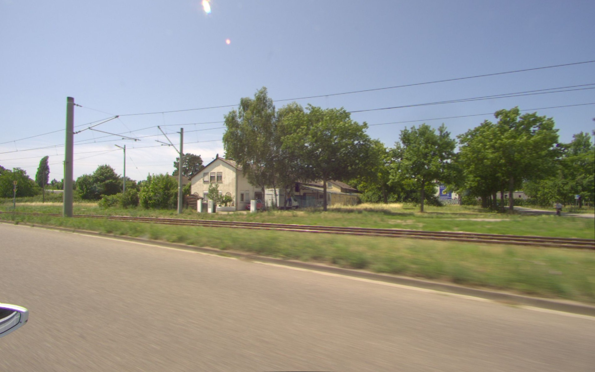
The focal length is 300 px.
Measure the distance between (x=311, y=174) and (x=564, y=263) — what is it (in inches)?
1078

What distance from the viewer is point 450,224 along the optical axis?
18.2m

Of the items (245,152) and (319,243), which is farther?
(245,152)

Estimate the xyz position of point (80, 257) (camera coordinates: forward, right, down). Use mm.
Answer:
(7197, -5154, 1490)

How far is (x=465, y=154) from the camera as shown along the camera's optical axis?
34964 mm

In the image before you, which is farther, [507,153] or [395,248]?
[507,153]

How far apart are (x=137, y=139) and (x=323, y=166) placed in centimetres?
1643

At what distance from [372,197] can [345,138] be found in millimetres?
46070

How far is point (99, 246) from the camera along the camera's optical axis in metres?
8.59

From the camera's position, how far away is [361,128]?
98.7 feet

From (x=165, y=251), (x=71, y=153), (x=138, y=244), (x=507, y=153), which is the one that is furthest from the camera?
(x=507, y=153)

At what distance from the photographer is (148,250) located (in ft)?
26.3

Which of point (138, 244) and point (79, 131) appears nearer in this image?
point (138, 244)

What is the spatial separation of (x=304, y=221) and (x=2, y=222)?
16.2m

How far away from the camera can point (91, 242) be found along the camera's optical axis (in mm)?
9144

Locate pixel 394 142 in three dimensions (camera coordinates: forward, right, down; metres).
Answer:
(37.29, 11.88, -5.84)

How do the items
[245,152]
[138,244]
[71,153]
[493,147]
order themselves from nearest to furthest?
[138,244] < [71,153] < [245,152] < [493,147]

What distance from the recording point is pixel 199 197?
136 feet

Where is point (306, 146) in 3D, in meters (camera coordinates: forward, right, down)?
(30.33, 0.81, -4.32)

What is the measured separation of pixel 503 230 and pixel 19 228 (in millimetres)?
22691

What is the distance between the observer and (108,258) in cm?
704

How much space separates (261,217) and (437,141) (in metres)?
21.7

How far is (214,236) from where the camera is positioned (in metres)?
8.77
